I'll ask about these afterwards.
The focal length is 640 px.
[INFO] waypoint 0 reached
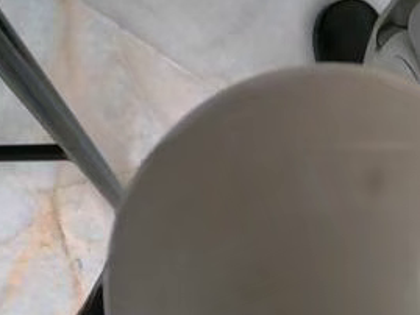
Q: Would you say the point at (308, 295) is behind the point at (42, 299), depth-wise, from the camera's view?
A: no
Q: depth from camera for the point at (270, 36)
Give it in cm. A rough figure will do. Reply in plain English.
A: Depth: 63 cm.
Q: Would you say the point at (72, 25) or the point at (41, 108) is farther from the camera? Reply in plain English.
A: That's the point at (72, 25).
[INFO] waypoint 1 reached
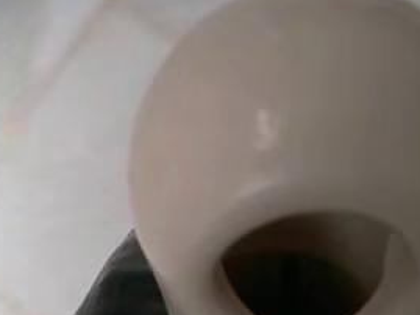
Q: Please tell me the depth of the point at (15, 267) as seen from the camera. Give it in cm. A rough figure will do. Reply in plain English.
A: It's 64 cm away.
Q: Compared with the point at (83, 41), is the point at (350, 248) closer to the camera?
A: yes
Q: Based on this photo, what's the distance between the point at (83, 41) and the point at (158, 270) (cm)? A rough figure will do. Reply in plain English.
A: Looks like 66 cm.
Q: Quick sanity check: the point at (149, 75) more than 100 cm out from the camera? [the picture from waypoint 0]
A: no
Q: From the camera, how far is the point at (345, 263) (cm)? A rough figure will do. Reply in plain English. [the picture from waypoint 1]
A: That's 6 cm.
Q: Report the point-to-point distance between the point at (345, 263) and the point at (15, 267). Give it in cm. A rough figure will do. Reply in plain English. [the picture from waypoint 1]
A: Estimated: 63 cm.
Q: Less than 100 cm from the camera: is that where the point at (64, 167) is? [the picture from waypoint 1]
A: yes
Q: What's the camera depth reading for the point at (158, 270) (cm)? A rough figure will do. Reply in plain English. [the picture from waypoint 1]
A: It's about 6 cm away.
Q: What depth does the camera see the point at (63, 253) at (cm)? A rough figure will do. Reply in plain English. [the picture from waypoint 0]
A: 71 cm.
